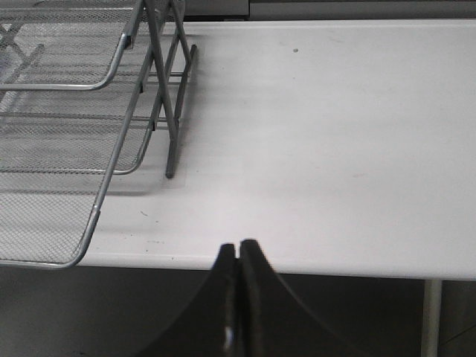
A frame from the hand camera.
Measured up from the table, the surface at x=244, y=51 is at 0.00 metres.
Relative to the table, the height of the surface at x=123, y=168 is 0.05 metres.
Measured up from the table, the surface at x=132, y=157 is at 0.04 metres.
